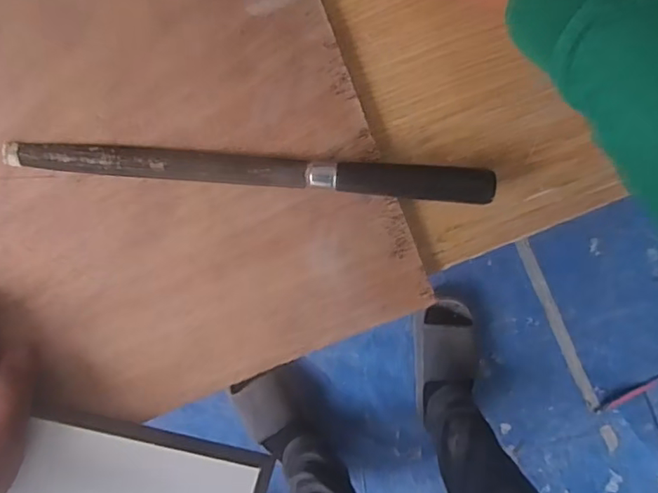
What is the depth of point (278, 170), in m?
0.37
